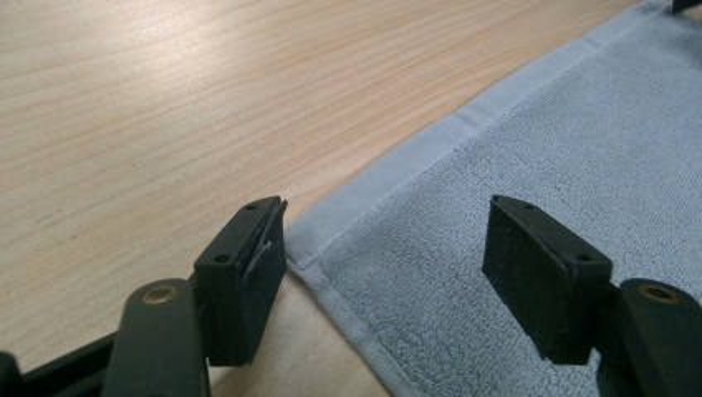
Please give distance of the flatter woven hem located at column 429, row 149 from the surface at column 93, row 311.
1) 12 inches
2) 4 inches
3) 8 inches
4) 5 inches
4
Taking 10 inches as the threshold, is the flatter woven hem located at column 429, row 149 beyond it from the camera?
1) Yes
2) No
2
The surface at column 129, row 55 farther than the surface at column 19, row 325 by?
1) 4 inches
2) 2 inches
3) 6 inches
2
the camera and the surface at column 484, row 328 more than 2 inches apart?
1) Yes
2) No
1
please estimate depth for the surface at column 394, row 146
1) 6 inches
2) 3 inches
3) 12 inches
1
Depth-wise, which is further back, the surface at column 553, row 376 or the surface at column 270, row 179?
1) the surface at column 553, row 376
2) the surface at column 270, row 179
2
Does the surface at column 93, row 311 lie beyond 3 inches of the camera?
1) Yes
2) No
1
